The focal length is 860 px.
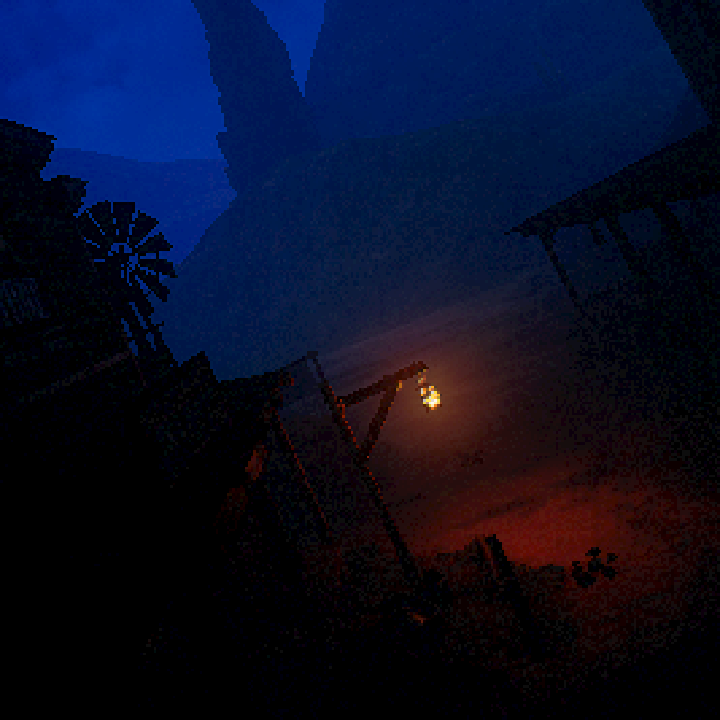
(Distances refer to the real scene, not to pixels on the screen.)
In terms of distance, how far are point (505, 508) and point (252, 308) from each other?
56.0 metres

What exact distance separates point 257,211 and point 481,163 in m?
26.0

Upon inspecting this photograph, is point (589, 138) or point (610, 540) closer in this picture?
point (610, 540)

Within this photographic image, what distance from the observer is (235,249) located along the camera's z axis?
78.2 meters

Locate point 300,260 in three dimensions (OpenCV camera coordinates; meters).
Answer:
(-4.43, -7.46, 65.13)

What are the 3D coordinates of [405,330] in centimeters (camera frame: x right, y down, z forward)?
(226, -178, 4812)

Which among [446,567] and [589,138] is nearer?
[446,567]

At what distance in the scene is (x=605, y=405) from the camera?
65.5 feet

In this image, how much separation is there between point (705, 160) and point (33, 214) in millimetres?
12686

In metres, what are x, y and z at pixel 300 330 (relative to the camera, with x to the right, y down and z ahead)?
(-4.16, -2.13, 60.58)

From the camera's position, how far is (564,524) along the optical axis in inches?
584

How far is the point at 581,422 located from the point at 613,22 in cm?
7022

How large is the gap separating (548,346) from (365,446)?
15222mm

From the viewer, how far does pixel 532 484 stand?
17.1 meters

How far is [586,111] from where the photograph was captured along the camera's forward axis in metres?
62.4

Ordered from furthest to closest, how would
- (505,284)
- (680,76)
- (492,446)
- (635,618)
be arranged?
(680,76) → (505,284) → (492,446) → (635,618)

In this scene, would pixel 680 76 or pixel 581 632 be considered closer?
pixel 581 632

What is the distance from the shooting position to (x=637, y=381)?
20.7 meters

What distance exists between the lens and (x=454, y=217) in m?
56.4

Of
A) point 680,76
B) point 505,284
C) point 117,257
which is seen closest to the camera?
point 117,257

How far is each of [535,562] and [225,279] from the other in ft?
216

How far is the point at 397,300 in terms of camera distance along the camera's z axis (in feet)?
186

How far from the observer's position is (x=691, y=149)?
2018 centimetres
